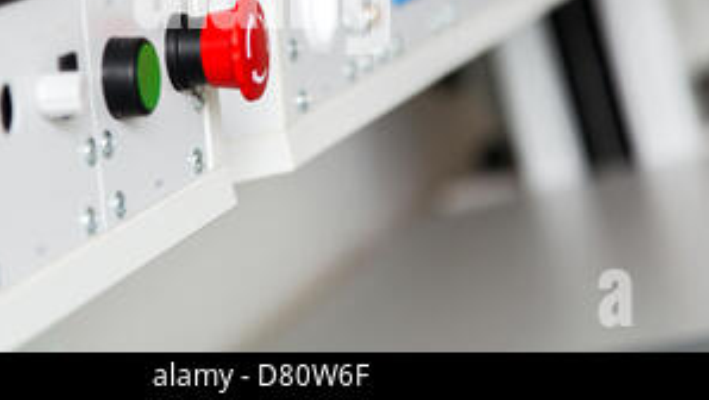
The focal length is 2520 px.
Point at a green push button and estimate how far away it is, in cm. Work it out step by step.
Location: (132, 77)
Endpoints: (129, 39), (134, 115)
Span in pixels = sqrt((134 - 129)^2 + (115 - 39)^2) = 76 px
True span ≈ 3.2 cm
Depth = focal length * true span / span in pixels = 2520 * 3.2 / 76 = 106.1 cm
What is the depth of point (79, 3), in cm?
103.4
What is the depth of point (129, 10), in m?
1.079
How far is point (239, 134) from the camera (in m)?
1.227
